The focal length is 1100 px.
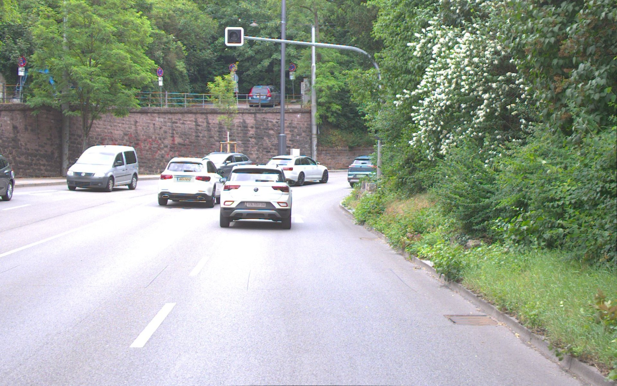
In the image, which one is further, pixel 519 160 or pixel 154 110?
pixel 154 110

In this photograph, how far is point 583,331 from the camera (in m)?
9.20

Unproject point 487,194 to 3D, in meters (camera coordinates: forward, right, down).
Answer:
(17.73, 2.92, 0.09)

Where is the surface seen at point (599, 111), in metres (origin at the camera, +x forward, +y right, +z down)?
(13.37, 3.55, -0.94)

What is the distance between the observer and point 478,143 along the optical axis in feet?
62.1

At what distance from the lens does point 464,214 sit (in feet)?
59.9

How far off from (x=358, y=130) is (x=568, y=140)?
2356 inches

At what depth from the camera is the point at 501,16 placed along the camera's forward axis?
61.2 ft

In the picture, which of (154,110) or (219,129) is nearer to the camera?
(154,110)

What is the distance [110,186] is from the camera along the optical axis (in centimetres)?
4389

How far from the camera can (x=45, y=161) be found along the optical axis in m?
54.0

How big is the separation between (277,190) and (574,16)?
492 inches

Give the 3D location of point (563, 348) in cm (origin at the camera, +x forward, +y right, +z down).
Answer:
(908, 212, 130)

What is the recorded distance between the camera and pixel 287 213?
26.2 meters

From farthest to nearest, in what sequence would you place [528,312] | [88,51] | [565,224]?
[88,51], [565,224], [528,312]

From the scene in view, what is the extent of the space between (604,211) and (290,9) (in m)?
64.7

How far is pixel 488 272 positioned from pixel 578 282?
2.60 meters

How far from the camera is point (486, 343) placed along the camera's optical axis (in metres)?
10.2

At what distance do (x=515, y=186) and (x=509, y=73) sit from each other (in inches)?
228

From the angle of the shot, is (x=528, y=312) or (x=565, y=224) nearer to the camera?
(x=528, y=312)

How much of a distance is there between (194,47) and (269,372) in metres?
68.3

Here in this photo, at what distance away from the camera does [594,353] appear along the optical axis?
8.33 metres

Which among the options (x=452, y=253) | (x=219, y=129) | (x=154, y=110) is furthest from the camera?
(x=219, y=129)
